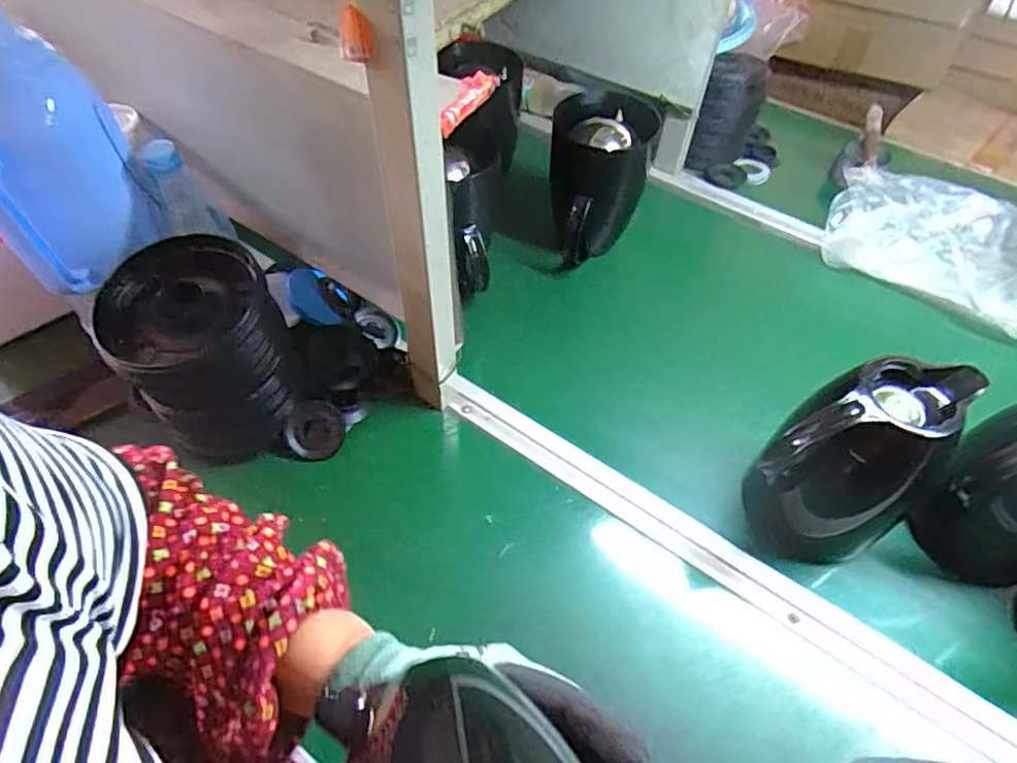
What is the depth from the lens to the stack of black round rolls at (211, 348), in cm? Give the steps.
Edge pixels: (117, 266), (280, 444)
Actual span across the line of sight: about 23.1 cm
Apparent span = sqrt((280 - 117)^2 + (444 - 266)^2) = 241 px
Focal length: about 600 px
Distance from the camera = focal length * actual span / apparent span = 600 * 23.1 / 241 = 57.5 cm
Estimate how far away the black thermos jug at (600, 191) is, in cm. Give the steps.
Edge pixels: (588, 90), (577, 267)
Actual span across the line of sight: about 23.1 cm
Apparent span = sqrt((588 - 577)^2 + (267 - 90)^2) = 177 px
Distance from the camera = focal length * actual span / apparent span = 600 * 23.1 / 177 = 78.3 cm
